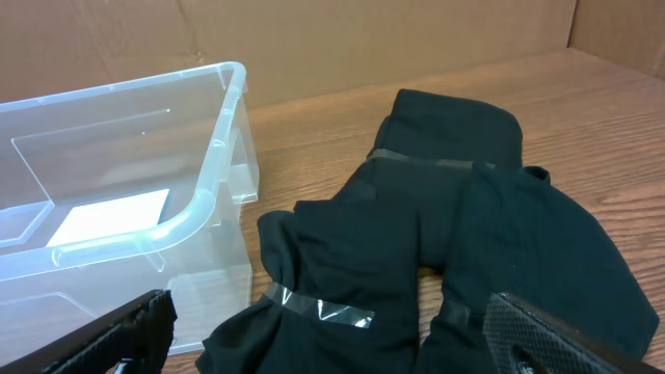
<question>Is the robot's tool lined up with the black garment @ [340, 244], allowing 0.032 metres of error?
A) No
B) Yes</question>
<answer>A) No</answer>
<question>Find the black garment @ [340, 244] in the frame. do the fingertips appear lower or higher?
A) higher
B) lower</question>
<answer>B) lower</answer>
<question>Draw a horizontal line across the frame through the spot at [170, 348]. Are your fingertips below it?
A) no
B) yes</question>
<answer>A) no</answer>
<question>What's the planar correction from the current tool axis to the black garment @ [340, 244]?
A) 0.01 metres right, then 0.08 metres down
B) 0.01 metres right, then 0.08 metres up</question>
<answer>A) 0.01 metres right, then 0.08 metres down</answer>
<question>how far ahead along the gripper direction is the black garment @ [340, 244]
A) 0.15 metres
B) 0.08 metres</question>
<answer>A) 0.15 metres</answer>
